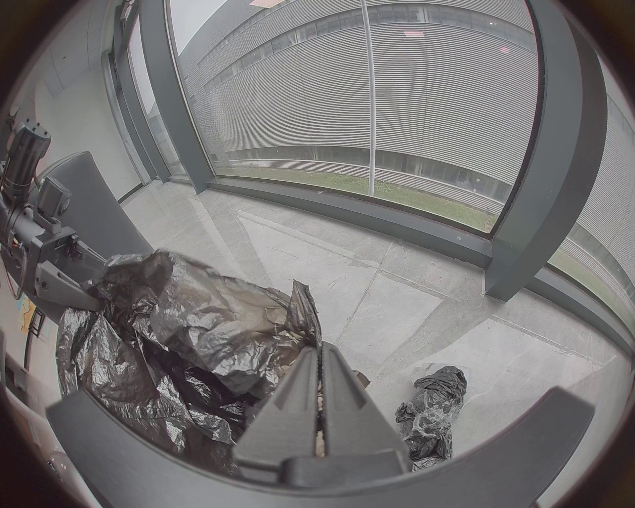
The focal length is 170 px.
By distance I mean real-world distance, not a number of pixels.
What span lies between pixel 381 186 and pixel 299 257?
305mm

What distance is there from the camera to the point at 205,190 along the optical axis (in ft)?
3.140

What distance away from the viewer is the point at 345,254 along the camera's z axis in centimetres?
43.2

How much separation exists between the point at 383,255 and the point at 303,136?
428 millimetres

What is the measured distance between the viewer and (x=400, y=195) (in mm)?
438

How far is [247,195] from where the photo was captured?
0.743 metres

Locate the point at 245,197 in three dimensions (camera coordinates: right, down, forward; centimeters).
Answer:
(-33.9, -27.0, 75.2)

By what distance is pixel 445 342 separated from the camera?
25.0cm

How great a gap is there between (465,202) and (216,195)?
43.03 inches

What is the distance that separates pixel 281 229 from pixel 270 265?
0.148m

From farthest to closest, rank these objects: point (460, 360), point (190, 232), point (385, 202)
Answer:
point (190, 232) → point (385, 202) → point (460, 360)

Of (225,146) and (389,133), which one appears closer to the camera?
(389,133)

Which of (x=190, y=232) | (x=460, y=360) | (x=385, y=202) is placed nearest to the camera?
(x=460, y=360)

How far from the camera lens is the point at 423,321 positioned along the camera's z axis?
28.6cm

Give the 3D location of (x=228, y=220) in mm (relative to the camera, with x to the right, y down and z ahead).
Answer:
(-361, -137, 637)

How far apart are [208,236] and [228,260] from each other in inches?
7.85

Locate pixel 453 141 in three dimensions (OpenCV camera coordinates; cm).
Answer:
(29.0, -24.2, 26.3)

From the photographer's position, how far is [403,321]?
295 millimetres

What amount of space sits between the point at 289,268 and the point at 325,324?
0.168 m

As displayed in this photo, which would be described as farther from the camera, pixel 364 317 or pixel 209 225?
pixel 209 225

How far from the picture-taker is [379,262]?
1.313 ft

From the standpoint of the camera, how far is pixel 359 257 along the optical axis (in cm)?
41.9

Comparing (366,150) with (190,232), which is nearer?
(366,150)
